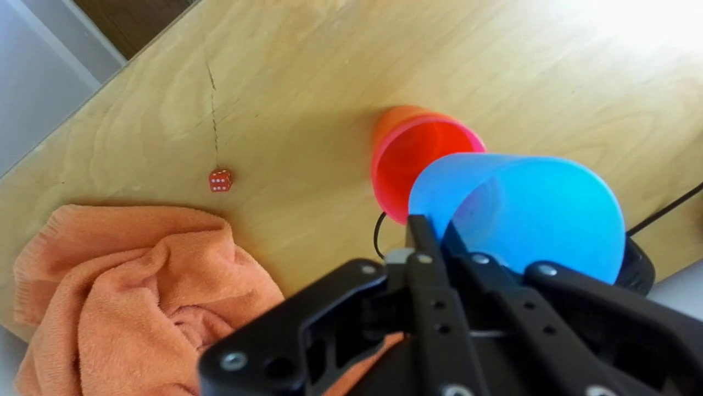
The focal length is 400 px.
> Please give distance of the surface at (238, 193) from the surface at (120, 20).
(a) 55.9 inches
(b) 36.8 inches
(b) 36.8 inches
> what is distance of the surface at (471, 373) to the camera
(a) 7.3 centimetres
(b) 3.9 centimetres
(a) 7.3 centimetres
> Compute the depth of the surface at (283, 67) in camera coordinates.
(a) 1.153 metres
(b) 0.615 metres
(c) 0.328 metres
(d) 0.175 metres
(c) 0.328 metres
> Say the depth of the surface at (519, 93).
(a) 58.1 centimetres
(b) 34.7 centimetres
(b) 34.7 centimetres
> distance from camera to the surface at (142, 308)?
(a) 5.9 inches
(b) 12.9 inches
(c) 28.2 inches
(b) 12.9 inches
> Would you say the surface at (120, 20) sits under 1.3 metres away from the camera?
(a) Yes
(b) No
(a) Yes
